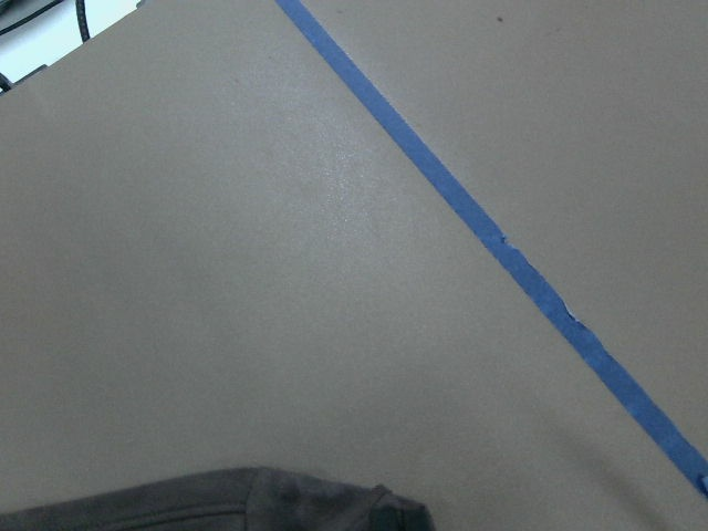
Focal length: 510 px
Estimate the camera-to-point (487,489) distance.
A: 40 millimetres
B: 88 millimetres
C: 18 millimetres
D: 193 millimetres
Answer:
D
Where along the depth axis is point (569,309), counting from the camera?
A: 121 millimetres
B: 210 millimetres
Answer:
B
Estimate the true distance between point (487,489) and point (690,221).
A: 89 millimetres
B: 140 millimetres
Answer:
B
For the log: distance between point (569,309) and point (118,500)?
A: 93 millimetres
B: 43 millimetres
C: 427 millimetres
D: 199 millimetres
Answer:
D
